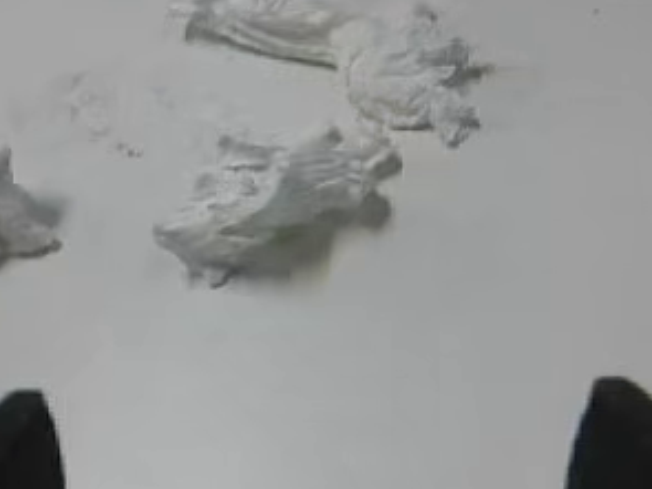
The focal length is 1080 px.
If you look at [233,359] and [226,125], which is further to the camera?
[226,125]

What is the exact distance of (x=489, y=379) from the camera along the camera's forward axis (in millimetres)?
327

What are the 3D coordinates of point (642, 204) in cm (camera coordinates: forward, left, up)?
(35.1, -10.2, 1.3)

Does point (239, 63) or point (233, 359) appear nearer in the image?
point (233, 359)

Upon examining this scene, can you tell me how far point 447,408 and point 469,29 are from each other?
147 millimetres

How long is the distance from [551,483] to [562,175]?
0.344ft

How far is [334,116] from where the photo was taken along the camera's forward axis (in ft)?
1.254

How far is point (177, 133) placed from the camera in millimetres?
385

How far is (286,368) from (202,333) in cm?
3.0

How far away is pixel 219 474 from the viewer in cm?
32.1

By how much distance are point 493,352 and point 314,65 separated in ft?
0.425

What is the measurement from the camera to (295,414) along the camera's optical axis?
1.074ft

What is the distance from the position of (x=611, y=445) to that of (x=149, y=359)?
0.828 ft

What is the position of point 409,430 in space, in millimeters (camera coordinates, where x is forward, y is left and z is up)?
(321, -25, -55)

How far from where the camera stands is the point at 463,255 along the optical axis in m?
0.348

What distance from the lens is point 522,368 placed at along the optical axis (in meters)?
0.327

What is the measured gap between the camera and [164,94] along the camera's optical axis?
15.53 inches

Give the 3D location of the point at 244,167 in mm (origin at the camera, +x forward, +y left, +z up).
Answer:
(363, 27, 26)

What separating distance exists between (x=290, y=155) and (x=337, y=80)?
6.2 centimetres

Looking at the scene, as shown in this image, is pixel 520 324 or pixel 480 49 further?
pixel 480 49

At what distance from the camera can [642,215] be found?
1.145ft
